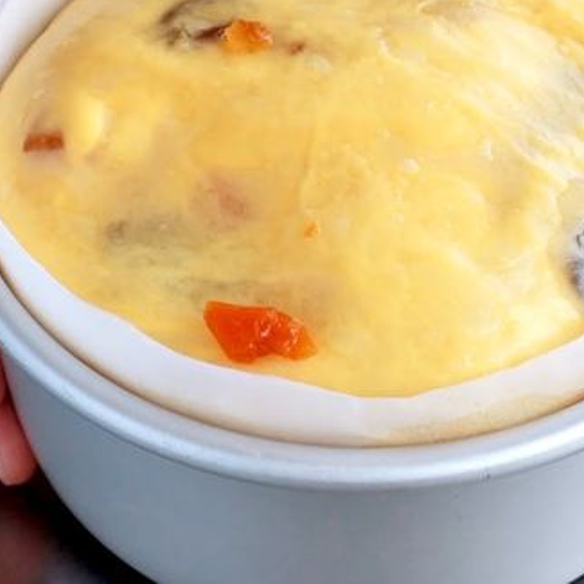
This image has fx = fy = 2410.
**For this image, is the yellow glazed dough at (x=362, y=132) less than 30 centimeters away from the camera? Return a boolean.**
false

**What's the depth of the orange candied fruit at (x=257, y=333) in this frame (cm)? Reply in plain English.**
Roughly 51.5 centimeters from the viewpoint.

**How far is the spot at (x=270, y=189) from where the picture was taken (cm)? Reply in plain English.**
Looks like 53.7 centimeters.

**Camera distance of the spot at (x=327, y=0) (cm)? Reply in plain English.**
57.9 centimeters.

